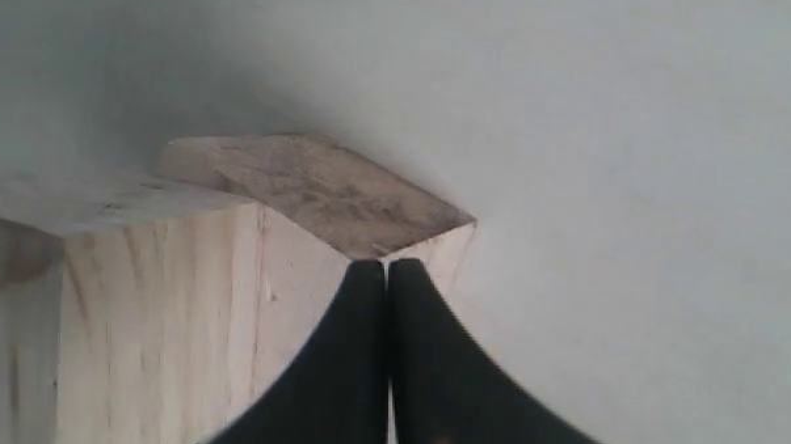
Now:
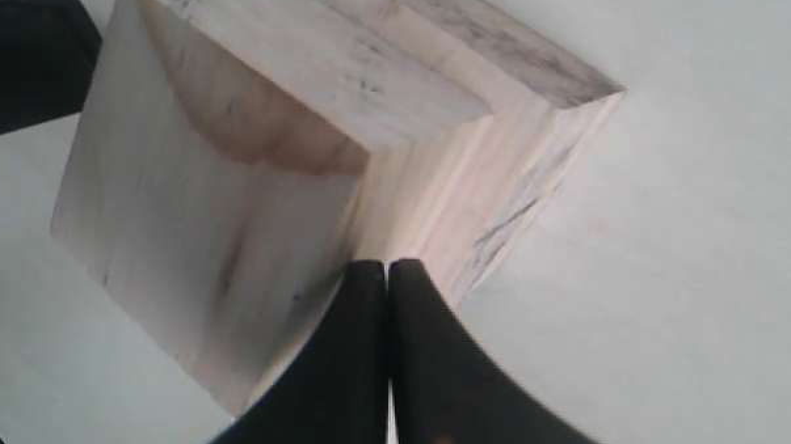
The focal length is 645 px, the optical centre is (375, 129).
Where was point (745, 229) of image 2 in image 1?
[593, 346]
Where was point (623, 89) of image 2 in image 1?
[472, 221]
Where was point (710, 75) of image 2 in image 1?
[539, 205]
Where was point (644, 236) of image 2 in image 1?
[512, 358]
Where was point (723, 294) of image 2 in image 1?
[586, 410]
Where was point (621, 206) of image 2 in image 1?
[489, 330]
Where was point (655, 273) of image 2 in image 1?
hidden
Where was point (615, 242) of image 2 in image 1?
hidden
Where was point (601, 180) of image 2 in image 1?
[469, 307]
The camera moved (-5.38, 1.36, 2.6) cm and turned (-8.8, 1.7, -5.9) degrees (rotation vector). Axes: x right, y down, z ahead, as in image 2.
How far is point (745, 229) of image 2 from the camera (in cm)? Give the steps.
Same point in image 1: (593, 346)
Lens distortion: small
Corrected for the turn = (593, 346) rotated by (8.8, -1.7, 5.9) degrees = (546, 258)
Disparity in x = 546 - 745 = -199 px
Pixels from centre = 546 - 375 = 171 px
Depth = (focal length * move right - pixels from centre * move ahead) / disparity = (645 * (-5.38) - 171 * 2.6) / (-199) = (-3470.1 - 444.6) / (-199) = -3914.7 / (-199) = 19.7 cm
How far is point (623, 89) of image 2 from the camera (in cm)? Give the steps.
Same point in image 1: (472, 221)
Lens distortion: small
Corrected for the turn = (472, 221) rotated by (8.8, -1.7, 5.9) degrees = (447, 130)
Disparity in x = 447 - 623 = -176 px
Pixels from centre = 447 - 375 = 72 px
Depth = (focal length * move right - pixels from centre * move ahead) / disparity = (645 * (-5.38) - 72 * 2.6) / (-176) = (-3470.1 - 187.2) / (-176) = -3657.3 / (-176) = 20.8 cm
